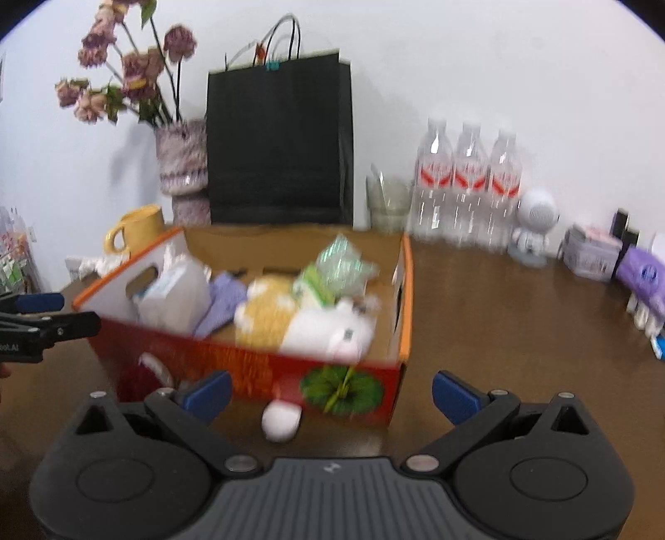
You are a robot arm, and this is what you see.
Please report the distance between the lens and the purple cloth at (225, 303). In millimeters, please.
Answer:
I'd estimate 340 millimeters.
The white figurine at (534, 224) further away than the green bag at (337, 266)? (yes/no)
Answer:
Yes
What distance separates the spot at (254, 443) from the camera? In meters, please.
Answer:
0.209 meters.
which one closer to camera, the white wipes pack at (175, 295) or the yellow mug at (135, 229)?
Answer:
It's the white wipes pack.
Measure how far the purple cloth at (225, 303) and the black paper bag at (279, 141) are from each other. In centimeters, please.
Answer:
It's about 28.6 centimeters.
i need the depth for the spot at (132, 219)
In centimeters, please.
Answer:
It's roughly 48.2 centimeters from the lens.
